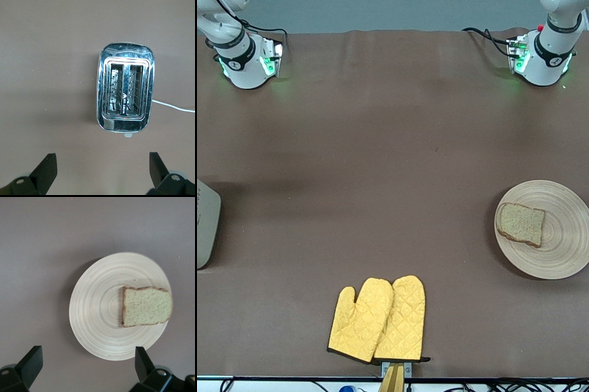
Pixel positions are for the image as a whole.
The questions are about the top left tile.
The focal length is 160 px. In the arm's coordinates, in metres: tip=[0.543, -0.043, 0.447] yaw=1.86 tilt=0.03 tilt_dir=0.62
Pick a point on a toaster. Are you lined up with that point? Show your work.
Toaster: at (124, 97)
Spot straight below the gripper: (107, 105)
Offset right in the picture ≈ 0.048 m
Offset up in the picture ≈ 0.021 m
Picture right, in the arm's axes = (cos(yaw), sin(yaw)) = (cos(1.86), sin(1.86)) = (-0.285, 0.958)
Picture up, in the arm's axes = (-sin(yaw), cos(yaw)) = (-0.958, -0.285)
Move = offset right × picture right + offset up × picture up = 0.048 × (-0.285, 0.958) + 0.021 × (-0.958, -0.285) = (-0.034, 0.040) m
Goal = tip + move = (0.543, -0.043) + (-0.034, 0.040) = (0.509, -0.003) m
Distance to move = √((-0.034)² + 0.040²) = 0.052 m
Lined up (within 0.02 m)? 0.052 ≥ 0.02, so no
